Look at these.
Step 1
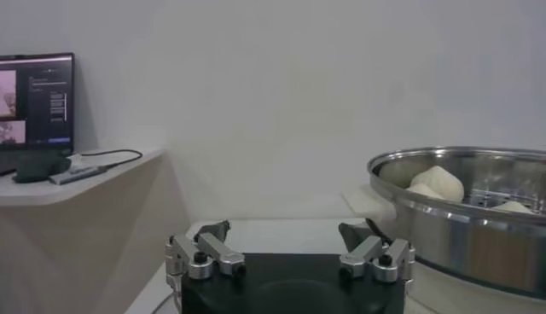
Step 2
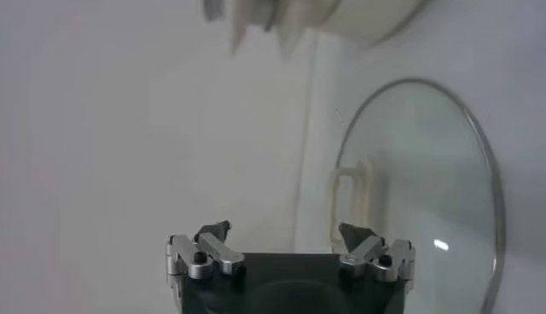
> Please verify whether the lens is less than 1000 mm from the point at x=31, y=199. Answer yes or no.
yes
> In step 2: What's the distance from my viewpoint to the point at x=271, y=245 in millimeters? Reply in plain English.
The point at x=271, y=245 appears at a camera distance of 672 mm.
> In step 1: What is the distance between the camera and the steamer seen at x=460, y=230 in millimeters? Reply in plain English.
Seen from the camera, the steamer seen at x=460, y=230 lies at a depth of 250 mm.
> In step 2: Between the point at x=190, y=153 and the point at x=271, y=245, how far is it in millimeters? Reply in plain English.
The distance separating the point at x=271, y=245 and the point at x=190, y=153 is roughly 290 mm.
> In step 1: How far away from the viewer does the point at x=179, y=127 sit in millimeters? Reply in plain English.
Looking through the camera, the point at x=179, y=127 is about 725 mm away.
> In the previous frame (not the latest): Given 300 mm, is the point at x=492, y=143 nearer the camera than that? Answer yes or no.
no
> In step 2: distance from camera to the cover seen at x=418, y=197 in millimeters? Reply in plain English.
The distance between the camera and the cover seen at x=418, y=197 comes out to 277 mm.
